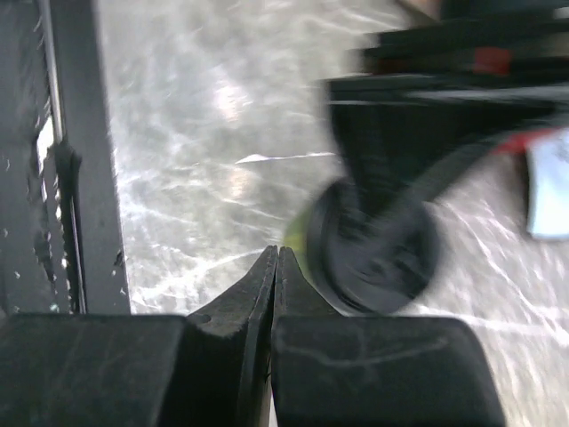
- distance from camera to the spot at pixel (x=104, y=309): 26.3 centimeters
- farther one between the spot at pixel (x=460, y=72) and the spot at pixel (x=163, y=216): the spot at pixel (x=163, y=216)
- camera depth of the spot at pixel (x=268, y=193): 31.1 centimeters
- the spot at pixel (x=104, y=309) → the spot at pixel (x=56, y=20) length: 23.6 centimeters
- the spot at pixel (x=229, y=108) depth estimate: 31.2 centimeters
- the spot at pixel (x=14, y=38) depth estimate: 26.9 centimeters
